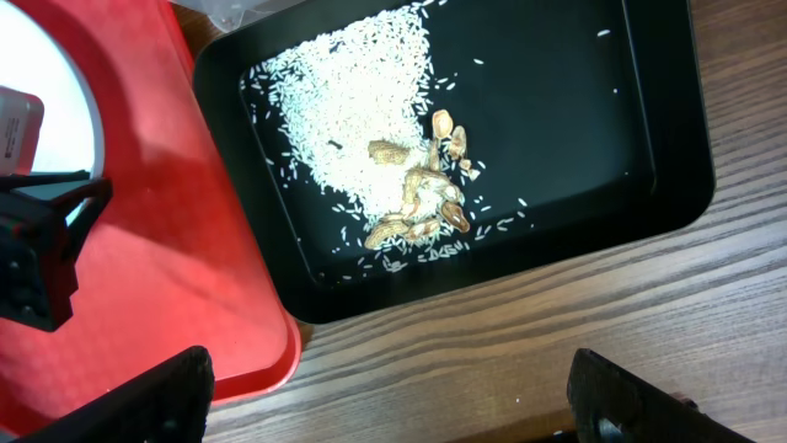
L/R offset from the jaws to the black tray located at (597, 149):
0.13 meters right.
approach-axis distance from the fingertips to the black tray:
0.18 meters.
